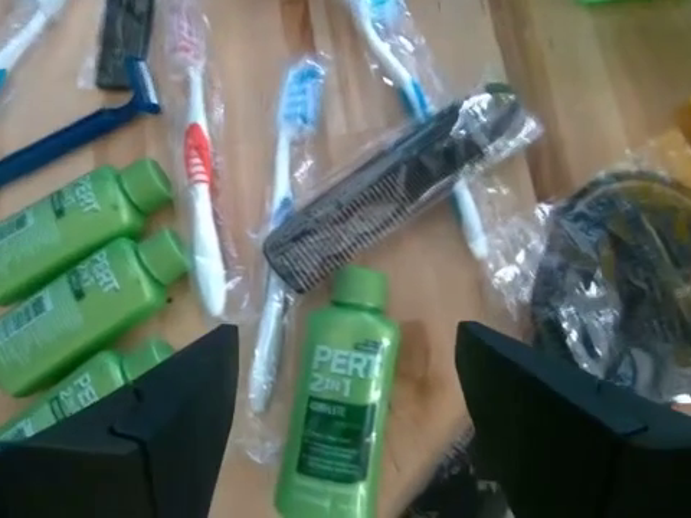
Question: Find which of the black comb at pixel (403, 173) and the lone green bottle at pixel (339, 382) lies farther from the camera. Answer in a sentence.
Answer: Of the two, the black comb at pixel (403, 173) and the lone green bottle at pixel (339, 382), the farther is the black comb.

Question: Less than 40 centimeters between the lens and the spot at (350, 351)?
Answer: yes

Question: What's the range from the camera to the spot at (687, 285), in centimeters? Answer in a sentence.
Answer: The distance between the lens and the spot at (687, 285) is 18.9 centimeters.

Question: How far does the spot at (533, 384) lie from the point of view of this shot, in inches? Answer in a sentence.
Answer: The camera sees the spot at (533, 384) at a depth of 3.1 inches.

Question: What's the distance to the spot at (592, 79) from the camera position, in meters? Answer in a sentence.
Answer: Along the camera's viewing axis, the spot at (592, 79) is 0.220 meters out.

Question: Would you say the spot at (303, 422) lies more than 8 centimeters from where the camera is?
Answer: yes

